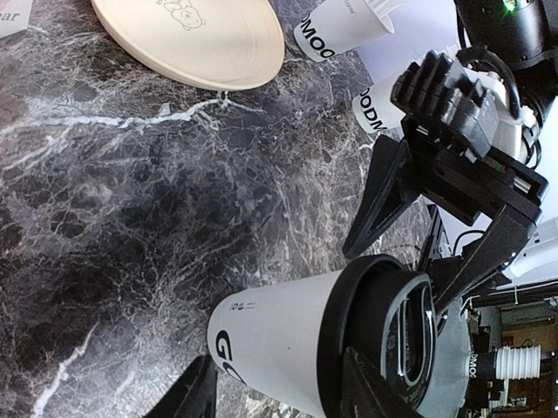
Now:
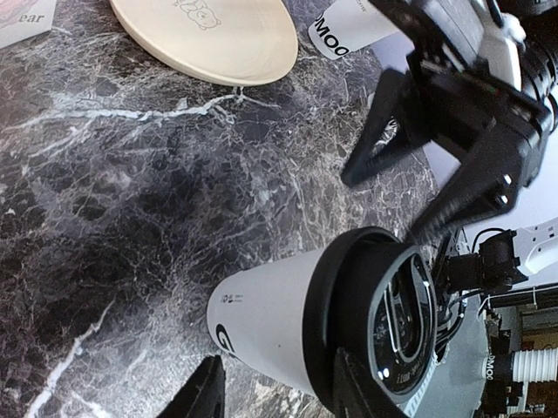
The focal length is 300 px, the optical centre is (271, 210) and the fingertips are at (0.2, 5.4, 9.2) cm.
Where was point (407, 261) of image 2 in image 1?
[414, 289]
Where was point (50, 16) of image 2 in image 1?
[26, 14]
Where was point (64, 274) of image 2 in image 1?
[45, 297]
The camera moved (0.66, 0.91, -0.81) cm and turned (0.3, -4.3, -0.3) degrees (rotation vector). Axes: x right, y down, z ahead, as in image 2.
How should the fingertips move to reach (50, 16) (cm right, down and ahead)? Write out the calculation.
Match in image 1: (26, 14)
Lens distortion: too large to triangulate
Estimated depth: about 13.2 cm
Right of the camera: about -14.8 cm
Down from the camera: about -13.0 cm
Offset = (right, down, depth) - fingertips = (-14.8, -13.0, 13.2) - (0.2, 5.4, 9.2) = (-15.0, -18.4, 4.0) cm
Between the fingers? no
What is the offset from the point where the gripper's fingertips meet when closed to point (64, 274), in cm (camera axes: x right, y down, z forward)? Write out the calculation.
Match in image 1: (45, 297)
Lens distortion: too large to triangulate
Estimated depth: about 13.4 cm
Right of the camera: about -11.3 cm
Down from the camera: about 3.5 cm
Offset = (right, down, depth) - fingertips = (-11.3, 3.5, 13.4) - (0.2, 5.4, 9.2) = (-11.5, -1.9, 4.2) cm
Between the fingers? no
